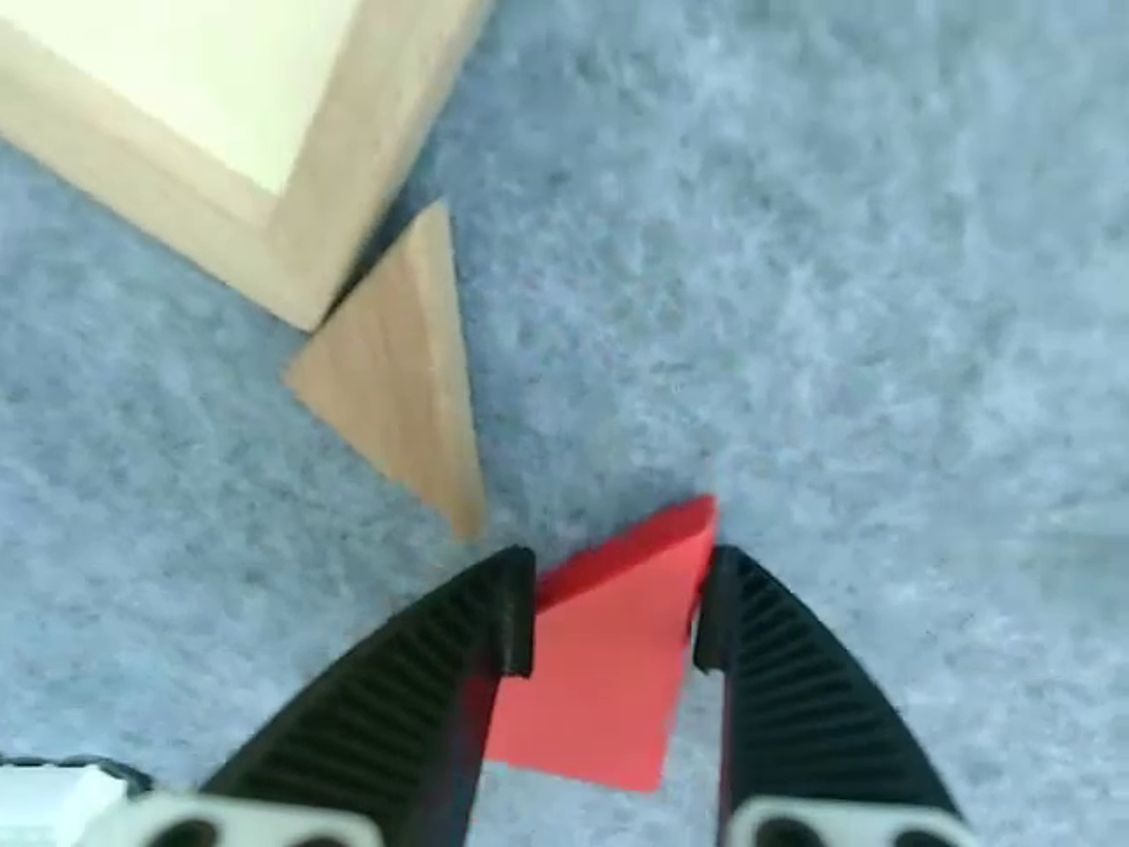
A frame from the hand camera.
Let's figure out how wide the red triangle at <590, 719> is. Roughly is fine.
The red triangle at <590, 719> measures 2 cm across.
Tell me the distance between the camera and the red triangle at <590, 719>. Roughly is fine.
From the look of it, the red triangle at <590, 719> is 13 cm from the camera.
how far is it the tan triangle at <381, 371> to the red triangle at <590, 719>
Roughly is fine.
Measured in 3D, the distance from the tan triangle at <381, 371> to the red triangle at <590, 719> is 7 cm.
